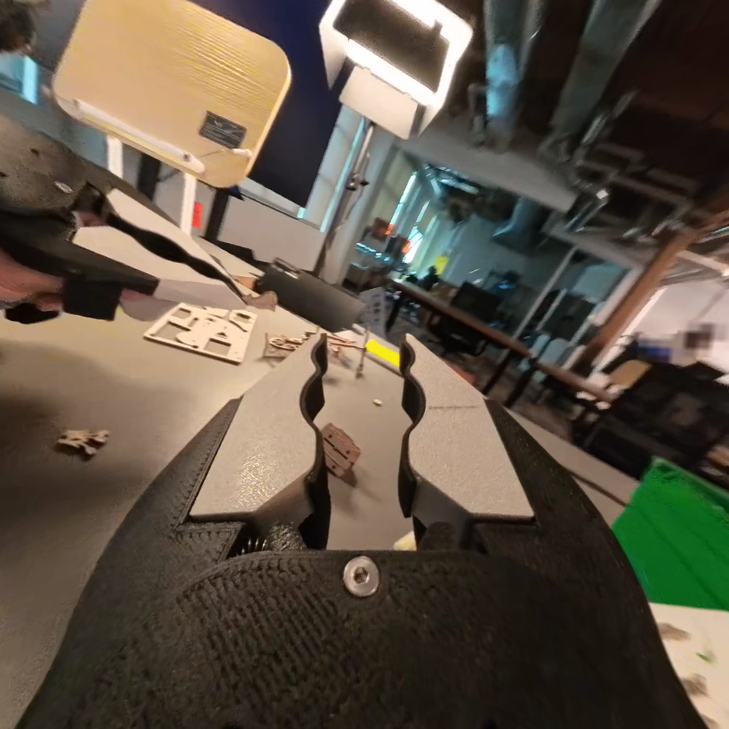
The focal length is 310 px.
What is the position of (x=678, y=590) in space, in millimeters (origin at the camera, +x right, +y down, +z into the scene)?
(258, 186, 251)

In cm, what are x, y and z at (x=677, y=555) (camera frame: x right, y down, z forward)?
(26.8, 16.4, 26.2)

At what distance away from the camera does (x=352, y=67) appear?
686 millimetres

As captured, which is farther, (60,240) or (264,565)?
(60,240)

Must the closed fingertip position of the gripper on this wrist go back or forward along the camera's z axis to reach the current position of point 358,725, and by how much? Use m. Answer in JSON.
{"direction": "back", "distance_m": 0.116}

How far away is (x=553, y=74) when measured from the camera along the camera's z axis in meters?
3.193

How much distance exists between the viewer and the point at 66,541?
132 millimetres

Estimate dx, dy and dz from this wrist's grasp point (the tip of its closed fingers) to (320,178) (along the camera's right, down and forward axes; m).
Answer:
(-0.664, -2.785, 4.442)

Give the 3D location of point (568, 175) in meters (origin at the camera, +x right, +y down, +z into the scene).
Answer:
(2.607, -2.414, 3.900)

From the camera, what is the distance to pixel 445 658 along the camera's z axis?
42 millimetres

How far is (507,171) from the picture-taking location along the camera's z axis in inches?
171.21

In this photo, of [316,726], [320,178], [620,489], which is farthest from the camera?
[320,178]

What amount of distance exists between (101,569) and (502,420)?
3.72 inches

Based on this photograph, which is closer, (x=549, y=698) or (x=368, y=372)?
(x=549, y=698)

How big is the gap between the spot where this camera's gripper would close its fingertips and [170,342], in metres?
0.241

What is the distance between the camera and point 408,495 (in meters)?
0.078

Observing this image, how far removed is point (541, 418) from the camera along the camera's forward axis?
3.571 meters

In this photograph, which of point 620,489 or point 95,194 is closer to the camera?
point 95,194

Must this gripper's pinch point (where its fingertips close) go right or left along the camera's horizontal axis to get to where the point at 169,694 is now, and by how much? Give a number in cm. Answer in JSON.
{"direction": "left", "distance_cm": 2.5}

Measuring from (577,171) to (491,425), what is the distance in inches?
211.21

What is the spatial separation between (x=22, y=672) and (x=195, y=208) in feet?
5.468

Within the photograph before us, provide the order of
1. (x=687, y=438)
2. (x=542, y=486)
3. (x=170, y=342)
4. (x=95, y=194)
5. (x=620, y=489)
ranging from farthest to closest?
(x=687, y=438), (x=620, y=489), (x=170, y=342), (x=95, y=194), (x=542, y=486)

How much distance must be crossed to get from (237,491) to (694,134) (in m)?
5.231

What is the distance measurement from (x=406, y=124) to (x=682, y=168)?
5.043 meters

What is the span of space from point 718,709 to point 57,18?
1823 mm

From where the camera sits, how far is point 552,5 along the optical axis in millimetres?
2583

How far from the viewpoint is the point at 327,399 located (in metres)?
0.344
